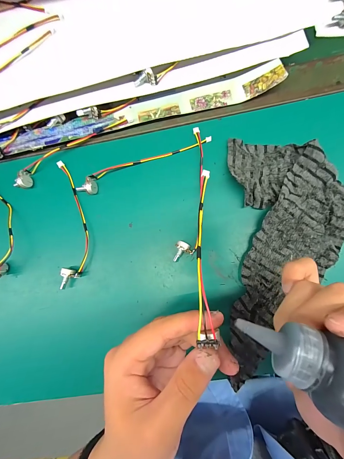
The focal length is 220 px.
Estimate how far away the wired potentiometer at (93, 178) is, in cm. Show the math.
Endpoints: (86, 193), (212, 137)
Actual size ≈ 17.1 cm
Size in the image = √((212 − 86)² + (193 − 137)²) = 138 px
Depth = focal length × actual size ÷ size in the image = 220 × 17.1 ÷ 138 = 27.3 cm
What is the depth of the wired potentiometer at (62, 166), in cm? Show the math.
Endpoints: (61, 160), (65, 288)
Actual size ≈ 15.8 cm
Size in the image = √((65 − 61)² + (288 − 160)²) = 128 px
Depth = focal length × actual size ÷ size in the image = 220 × 15.8 ÷ 128 = 27.2 cm
